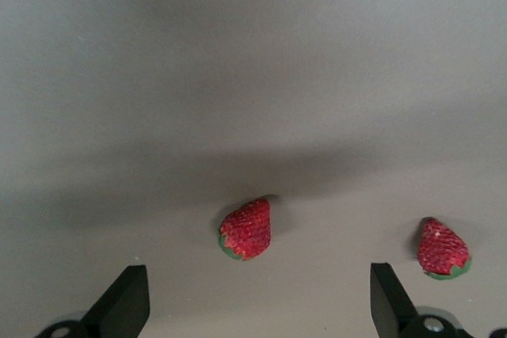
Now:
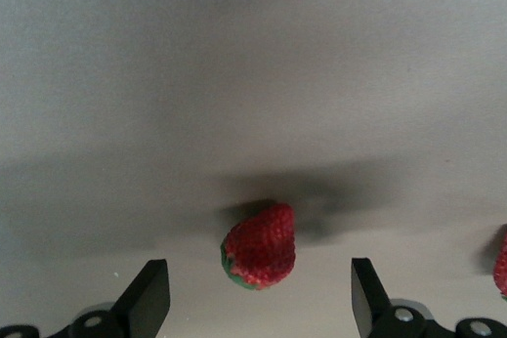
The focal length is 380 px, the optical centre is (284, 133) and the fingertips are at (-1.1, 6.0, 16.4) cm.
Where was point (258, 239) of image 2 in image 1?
[244, 221]
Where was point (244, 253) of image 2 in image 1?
[234, 230]
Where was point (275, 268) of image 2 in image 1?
[256, 243]
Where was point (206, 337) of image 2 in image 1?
[201, 317]
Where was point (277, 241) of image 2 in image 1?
[258, 224]
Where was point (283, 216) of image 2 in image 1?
[262, 207]
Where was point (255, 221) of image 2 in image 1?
[242, 209]
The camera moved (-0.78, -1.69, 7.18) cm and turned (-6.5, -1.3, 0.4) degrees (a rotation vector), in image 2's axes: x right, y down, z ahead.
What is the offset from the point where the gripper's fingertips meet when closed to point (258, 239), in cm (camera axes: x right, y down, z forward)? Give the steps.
In image 1: (244, 221)
Lens distortion: small
Without the rotation = (244, 221) rotated by (6.5, 1.3, -0.4) degrees = (254, 177)
Parallax in y = 177 − 239 = -62 px
Pixels from centre = 177 − 133 = 44 px
Depth = (focal length × move down − pixels from centre × move ahead) ÷ parallax = (380 × (-1.69) − 44 × 7.18) ÷ (-62) = (-642.2 − 315.92) ÷ (-62) = -958.12 ÷ (-62) = 15.5 cm
Right of the camera = (x − centre x) × depth ÷ focal length = (258 − 284) × 15.5 ÷ 380 = -1.1 cm
Down from the camera = (y − centre y) × depth ÷ focal length = (239 − 133) × 15.5 ÷ 380 = 4.3 cm
From the fingertips = (right, down, depth) − fingertips = (-1.1, 4.3, 15.5) − (-1.1, 6.0, 16.4) = (0.0, -1.7, -0.9) cm
Would closing now pinch that exact spot? maybe
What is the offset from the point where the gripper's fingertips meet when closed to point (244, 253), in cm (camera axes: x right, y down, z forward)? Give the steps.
In image 1: (234, 230)
Lens distortion: small
Without the rotation = (234, 230) rotated by (6.5, 1.3, -0.4) degrees = (244, 185)
Parallax in y = 185 − 253 = -68 px
Pixels from centre = 185 − 133 = 52 px
Depth = (focal length × move down − pixels from centre × move ahead) ÷ parallax = (380 × (-1.69) − 52 × 7.18) ÷ (-68) = (-642.2 − 373.36) ÷ (-68) = -1015.56 ÷ (-68) = 14.9 cm
Right of the camera = (x − centre x) × depth ÷ focal length = (244 − 284) × 14.9 ÷ 380 = -1.6 cm
Down from the camera = (y − centre y) × depth ÷ focal length = (253 − 133) × 14.9 ÷ 380 = 4.7 cm
From the fingertips = (right, down, depth) − fingertips = (-1.6, 4.7, 14.9) − (-1.1, 6.0, 16.4) = (-0.5, -1.3, -1.5) cm
Would closing now pinch that exact spot? maybe
